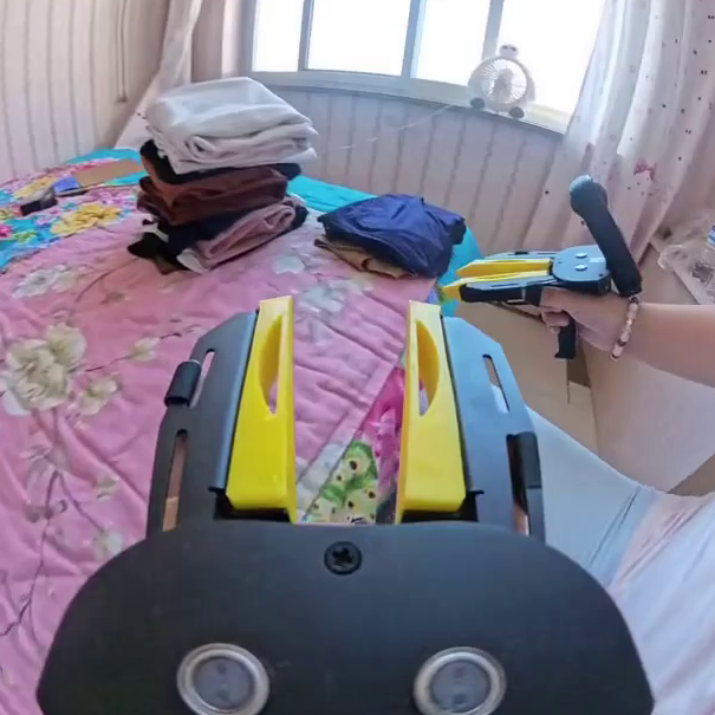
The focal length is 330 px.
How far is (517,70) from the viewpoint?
1.003m

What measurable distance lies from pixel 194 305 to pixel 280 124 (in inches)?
15.86

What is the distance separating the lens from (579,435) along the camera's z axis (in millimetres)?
1234

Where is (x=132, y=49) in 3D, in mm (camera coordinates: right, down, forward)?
(-1477, -1876, 1197)

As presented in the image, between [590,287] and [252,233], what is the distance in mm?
672

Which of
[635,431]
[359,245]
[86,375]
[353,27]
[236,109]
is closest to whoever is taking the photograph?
[86,375]

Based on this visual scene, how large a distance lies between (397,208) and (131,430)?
0.755m

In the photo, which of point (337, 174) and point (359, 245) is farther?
point (337, 174)

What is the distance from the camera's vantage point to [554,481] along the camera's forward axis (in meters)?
0.314

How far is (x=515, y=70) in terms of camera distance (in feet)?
3.307

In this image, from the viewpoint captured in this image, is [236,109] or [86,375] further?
[236,109]

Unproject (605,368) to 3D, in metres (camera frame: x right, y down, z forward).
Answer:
(1.156, 0.096, 1.311)

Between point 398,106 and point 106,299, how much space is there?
1.535m

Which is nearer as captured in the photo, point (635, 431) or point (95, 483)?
point (95, 483)

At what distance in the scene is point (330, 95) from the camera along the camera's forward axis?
4.624 ft

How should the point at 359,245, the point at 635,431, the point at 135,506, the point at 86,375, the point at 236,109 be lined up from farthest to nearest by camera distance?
the point at 635,431 > the point at 359,245 > the point at 236,109 > the point at 86,375 > the point at 135,506

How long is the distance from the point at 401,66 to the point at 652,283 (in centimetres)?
166.2

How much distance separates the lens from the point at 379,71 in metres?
1.386

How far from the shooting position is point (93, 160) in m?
1.257

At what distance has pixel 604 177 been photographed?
1006mm

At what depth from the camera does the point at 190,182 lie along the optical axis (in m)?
0.527

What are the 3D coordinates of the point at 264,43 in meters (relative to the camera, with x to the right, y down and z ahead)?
(-0.631, -2.012, 1.474)

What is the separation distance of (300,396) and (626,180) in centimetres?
149.3
